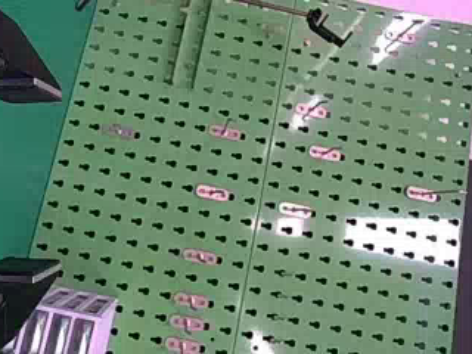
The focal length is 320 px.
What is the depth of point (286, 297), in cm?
72.6
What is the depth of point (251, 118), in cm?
77.4
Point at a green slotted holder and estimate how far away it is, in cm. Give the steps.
Position in the image: (331, 283)
Endpoints: (53, 172), (466, 184)
Apparent size = √((466 − 53)² + (184 − 172)²) = 413 px
Physical size ≈ 99.6 cm
Depth = focal length × physical size / apparent size = 320 × 99.6 / 413 = 77.2 cm
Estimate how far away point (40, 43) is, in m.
0.595
